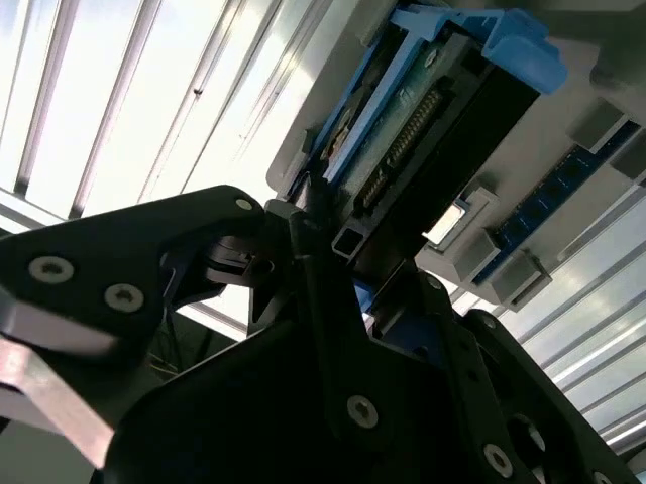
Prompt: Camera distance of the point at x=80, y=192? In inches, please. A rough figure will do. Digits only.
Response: 11

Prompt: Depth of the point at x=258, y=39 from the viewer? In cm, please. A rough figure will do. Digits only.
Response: 23

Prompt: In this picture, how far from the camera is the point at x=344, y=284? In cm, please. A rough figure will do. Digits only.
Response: 9

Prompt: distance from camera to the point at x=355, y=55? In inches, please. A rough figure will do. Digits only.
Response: 9

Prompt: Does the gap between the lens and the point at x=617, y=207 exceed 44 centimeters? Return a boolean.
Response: false

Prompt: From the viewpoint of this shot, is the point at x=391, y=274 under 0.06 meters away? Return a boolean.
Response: false

